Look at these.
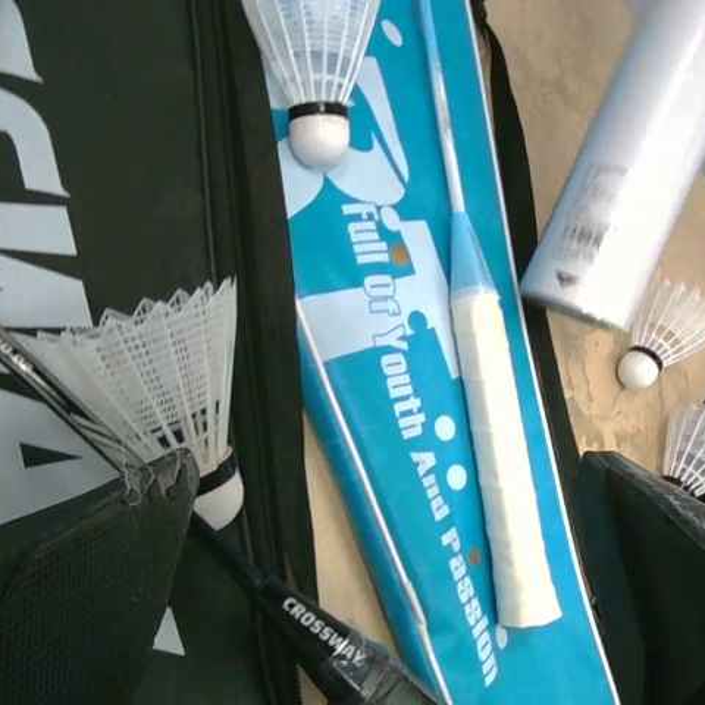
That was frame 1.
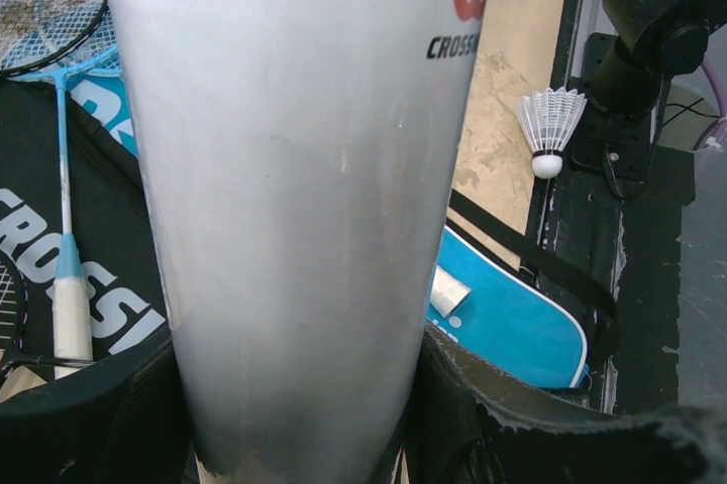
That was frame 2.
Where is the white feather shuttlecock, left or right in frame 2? right
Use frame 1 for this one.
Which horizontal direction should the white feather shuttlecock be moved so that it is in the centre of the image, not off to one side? left
